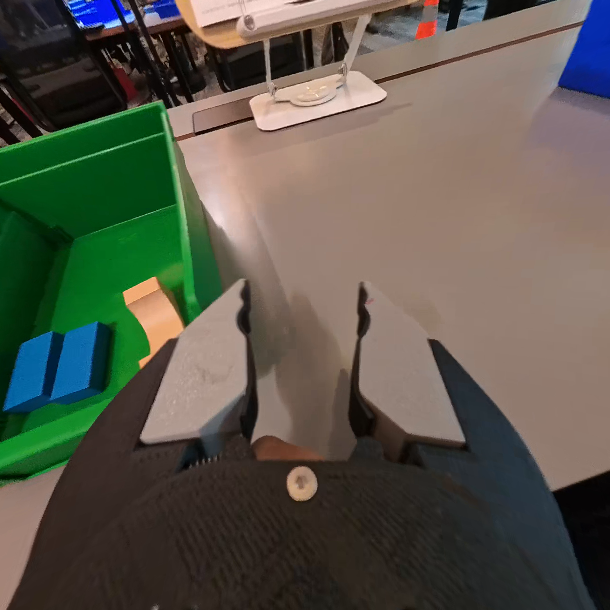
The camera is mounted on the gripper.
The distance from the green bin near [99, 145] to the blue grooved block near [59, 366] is 230 millimeters.
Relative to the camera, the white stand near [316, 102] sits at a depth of 444 millimeters.
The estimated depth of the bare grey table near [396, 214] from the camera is 273 millimeters.
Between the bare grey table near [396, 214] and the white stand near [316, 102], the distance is 317 millimeters.
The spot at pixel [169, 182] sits 318 millimeters from the camera.
